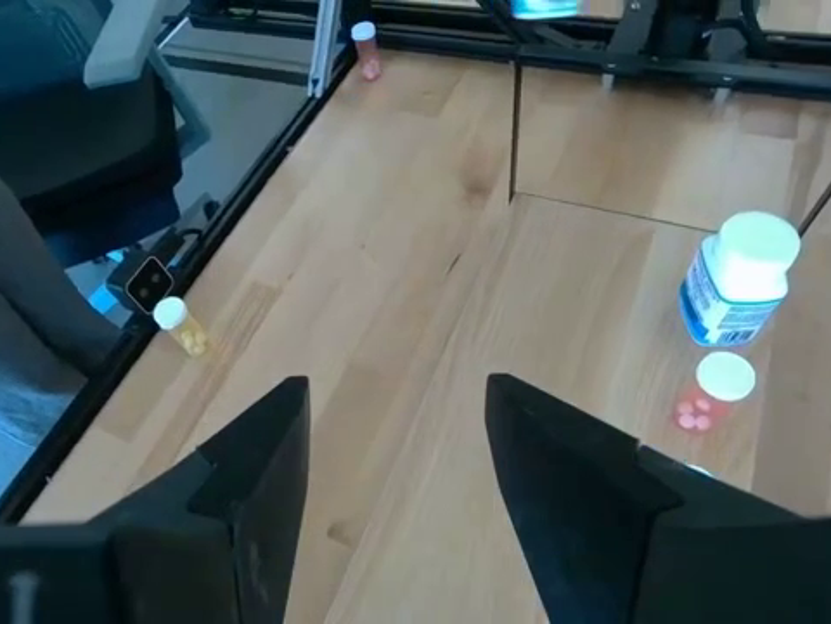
To get rid of the small pink bottle @ x=722, y=387 with a single half-width crop, which side should I cut away, right or left?

right

Viewed upside down, would the white blue-labelled bottle @ x=733, y=288 look higher in the photo than the small pink bottle @ x=722, y=387?

no

If pixels are streamed from the bottom row upward, does the small pink bottle @ x=722, y=387 arrive after the white blue-labelled bottle @ x=733, y=288?

no

